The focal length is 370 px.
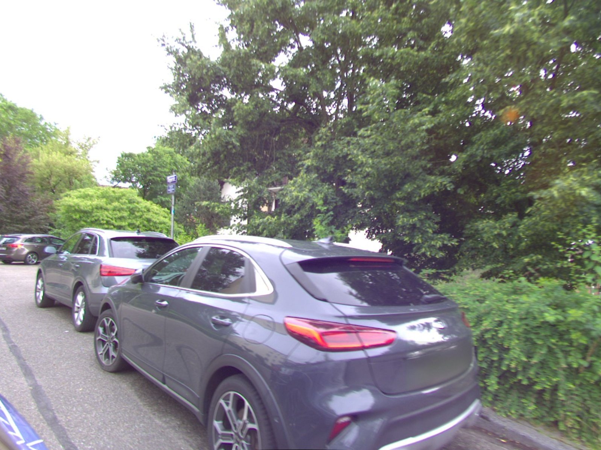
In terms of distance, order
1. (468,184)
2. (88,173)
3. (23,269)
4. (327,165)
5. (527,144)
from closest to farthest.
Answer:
1. (527,144)
2. (468,184)
3. (327,165)
4. (23,269)
5. (88,173)

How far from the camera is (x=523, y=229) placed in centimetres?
511

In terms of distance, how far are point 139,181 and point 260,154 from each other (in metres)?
29.4

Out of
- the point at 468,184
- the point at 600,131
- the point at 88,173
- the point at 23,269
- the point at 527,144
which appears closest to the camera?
the point at 600,131

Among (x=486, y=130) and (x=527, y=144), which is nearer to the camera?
(x=527, y=144)

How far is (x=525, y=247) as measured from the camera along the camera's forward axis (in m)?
6.16

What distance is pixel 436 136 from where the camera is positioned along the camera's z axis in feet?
21.5

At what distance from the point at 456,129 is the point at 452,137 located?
0.21m

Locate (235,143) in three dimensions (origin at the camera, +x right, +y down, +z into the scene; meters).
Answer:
(-1.37, -1.68, 7.92)

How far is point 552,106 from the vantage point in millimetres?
4268

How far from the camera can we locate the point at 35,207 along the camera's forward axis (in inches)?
1171

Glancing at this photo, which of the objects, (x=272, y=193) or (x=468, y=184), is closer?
(x=468, y=184)

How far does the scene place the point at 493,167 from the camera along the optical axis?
21.5 feet

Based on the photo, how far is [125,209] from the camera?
20.5 m

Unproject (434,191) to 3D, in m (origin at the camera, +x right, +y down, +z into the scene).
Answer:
(2.03, -0.50, 5.68)

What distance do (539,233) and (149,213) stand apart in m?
20.2

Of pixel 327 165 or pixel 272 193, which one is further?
pixel 272 193

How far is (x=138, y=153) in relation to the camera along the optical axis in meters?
37.4

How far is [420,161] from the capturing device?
6067mm

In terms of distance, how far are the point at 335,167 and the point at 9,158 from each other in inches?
1278

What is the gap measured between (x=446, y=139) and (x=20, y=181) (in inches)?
1383

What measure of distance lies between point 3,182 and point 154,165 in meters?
12.5

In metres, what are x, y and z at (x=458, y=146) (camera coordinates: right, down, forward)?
(2.85, -1.39, 6.74)
